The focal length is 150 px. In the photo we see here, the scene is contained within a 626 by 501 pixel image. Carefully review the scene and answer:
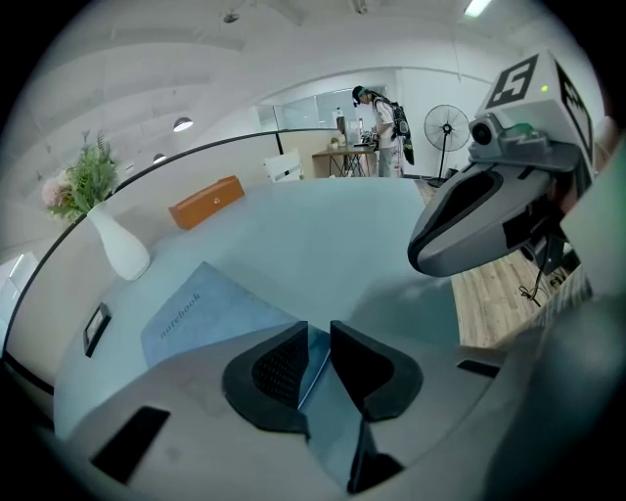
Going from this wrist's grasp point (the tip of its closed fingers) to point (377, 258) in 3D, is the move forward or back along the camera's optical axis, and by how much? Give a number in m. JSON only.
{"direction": "forward", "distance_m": 0.057}

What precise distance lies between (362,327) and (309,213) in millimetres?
226

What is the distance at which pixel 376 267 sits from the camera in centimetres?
15.7

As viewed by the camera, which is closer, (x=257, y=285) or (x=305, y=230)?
(x=257, y=285)

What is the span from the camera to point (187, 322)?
0.12 metres

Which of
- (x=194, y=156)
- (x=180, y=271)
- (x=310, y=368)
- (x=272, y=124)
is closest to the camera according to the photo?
(x=310, y=368)

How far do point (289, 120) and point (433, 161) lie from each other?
4163 mm

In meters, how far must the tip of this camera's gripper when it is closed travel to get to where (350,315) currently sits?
0.03

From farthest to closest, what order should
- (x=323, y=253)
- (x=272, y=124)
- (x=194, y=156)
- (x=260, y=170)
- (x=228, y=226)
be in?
(x=272, y=124) → (x=260, y=170) → (x=194, y=156) → (x=228, y=226) → (x=323, y=253)

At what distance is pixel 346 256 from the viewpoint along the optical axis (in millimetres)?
179

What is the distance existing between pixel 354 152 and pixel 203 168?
1285mm

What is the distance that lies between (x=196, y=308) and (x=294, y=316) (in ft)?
0.39

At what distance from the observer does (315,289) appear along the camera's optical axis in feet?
0.49

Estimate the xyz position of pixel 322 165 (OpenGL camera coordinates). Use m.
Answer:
(0.068, 0.981, -1.575)

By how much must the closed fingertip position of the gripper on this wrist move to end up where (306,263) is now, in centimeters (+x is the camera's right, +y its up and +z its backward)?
(-2.0, 3.7, -7.1)

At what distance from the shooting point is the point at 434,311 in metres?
0.11

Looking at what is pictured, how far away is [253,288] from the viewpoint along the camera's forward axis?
0.534ft

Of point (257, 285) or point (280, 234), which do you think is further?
point (280, 234)

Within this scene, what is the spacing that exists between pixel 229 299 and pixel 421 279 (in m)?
0.20

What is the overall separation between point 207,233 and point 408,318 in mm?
411

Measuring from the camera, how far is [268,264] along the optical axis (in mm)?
191

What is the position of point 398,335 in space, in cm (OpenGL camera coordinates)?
(6.6, -6.9, -10.0)

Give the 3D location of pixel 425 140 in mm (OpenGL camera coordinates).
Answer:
(2003, 2014, -1950)

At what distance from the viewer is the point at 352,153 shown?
126.4 cm

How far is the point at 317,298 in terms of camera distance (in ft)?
0.46

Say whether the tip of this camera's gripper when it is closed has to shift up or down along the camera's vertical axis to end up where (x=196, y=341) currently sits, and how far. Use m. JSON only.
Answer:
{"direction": "down", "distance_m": 0.044}
